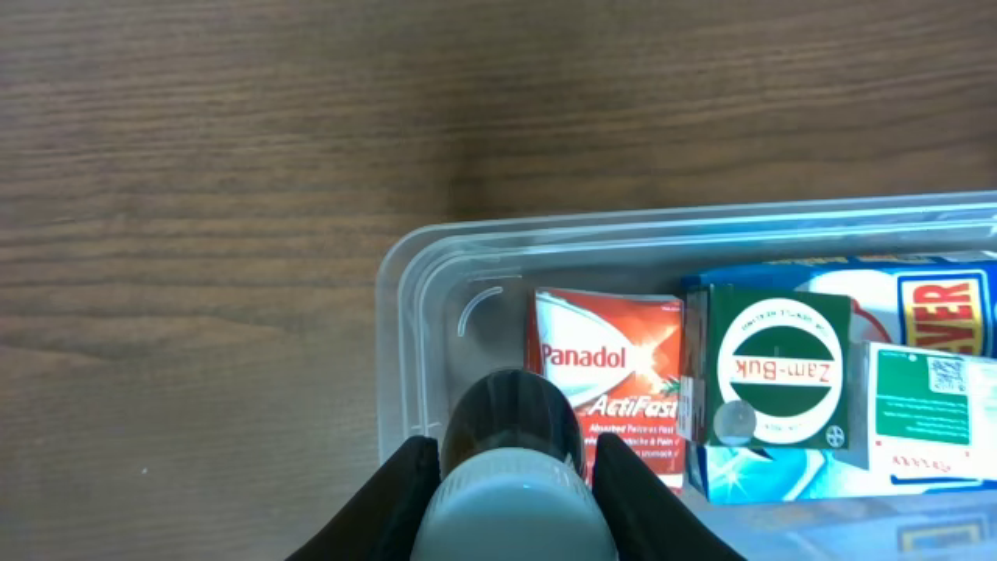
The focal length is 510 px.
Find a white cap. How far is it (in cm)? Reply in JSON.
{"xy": [514, 508], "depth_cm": 7.3}
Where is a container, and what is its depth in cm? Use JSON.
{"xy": [461, 273], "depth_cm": 25.1}
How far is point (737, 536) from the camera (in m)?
0.249
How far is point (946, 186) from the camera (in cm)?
26.4
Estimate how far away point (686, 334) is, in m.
0.211
